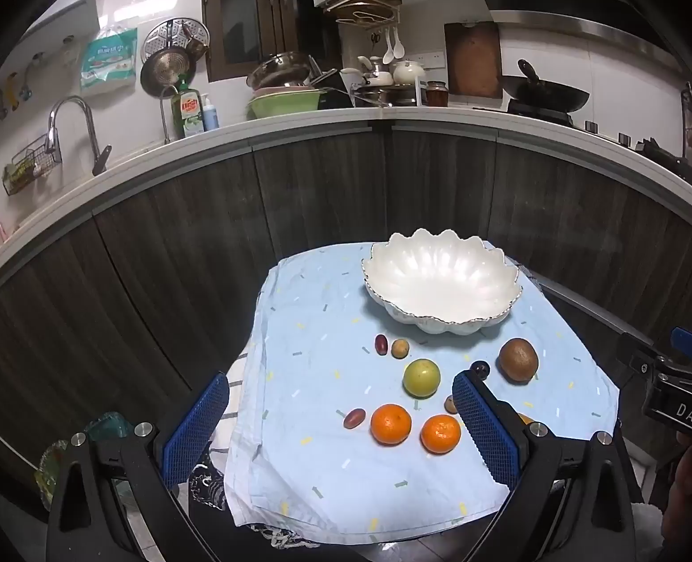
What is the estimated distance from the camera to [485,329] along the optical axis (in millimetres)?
405

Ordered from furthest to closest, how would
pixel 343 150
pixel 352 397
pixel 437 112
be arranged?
1. pixel 343 150
2. pixel 437 112
3. pixel 352 397

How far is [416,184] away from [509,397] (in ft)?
2.182

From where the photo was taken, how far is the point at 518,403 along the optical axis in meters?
0.281

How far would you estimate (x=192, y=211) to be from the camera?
521mm

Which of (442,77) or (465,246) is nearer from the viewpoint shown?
(465,246)

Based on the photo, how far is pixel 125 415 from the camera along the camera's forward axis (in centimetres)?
52.1

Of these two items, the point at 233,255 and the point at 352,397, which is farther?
the point at 233,255

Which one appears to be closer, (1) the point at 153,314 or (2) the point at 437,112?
(1) the point at 153,314

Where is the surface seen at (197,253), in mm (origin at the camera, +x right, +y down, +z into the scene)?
(-342, -67, 567)

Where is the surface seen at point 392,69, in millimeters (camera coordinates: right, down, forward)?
(228, -1024, 1017)

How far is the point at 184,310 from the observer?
58.9 cm

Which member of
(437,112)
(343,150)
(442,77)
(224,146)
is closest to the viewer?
(224,146)

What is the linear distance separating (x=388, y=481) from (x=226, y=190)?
2.027 feet

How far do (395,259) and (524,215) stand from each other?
0.362m

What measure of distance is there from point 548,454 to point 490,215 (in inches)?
27.82

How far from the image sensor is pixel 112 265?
42.7 centimetres

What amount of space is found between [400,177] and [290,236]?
39.8 centimetres

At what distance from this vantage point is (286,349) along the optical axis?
15.77 inches

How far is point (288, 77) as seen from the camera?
2.616 feet

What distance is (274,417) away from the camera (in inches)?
11.96

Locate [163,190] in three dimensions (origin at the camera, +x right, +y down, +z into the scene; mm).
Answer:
(-379, -195, 457)

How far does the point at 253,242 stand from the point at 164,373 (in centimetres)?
44.0
